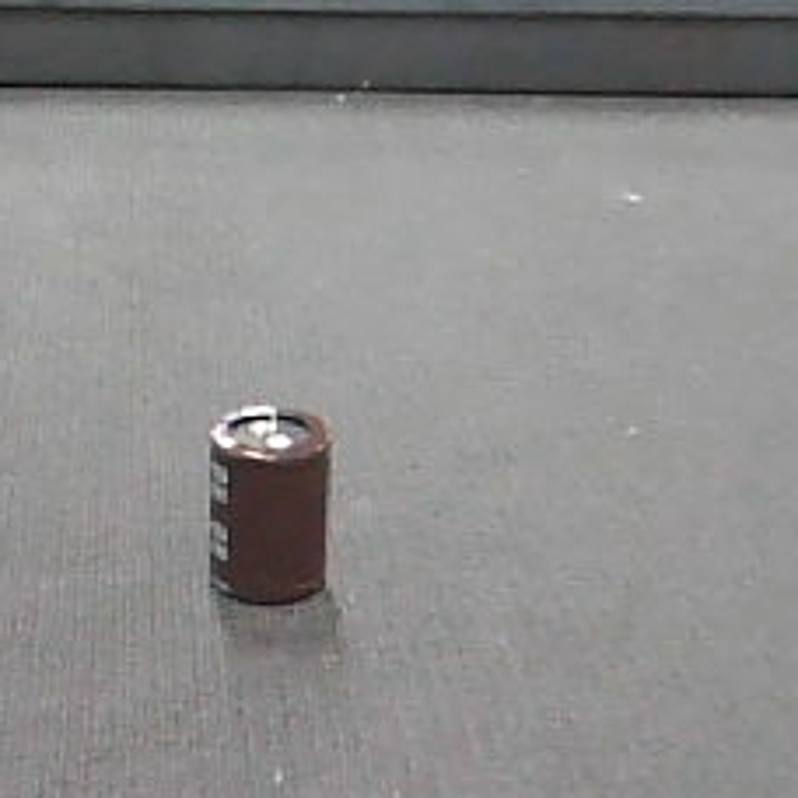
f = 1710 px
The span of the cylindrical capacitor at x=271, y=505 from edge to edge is 2.9 centimetres.
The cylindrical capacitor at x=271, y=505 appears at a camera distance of 42.4 centimetres.
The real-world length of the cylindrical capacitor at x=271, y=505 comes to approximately 5.1 centimetres.
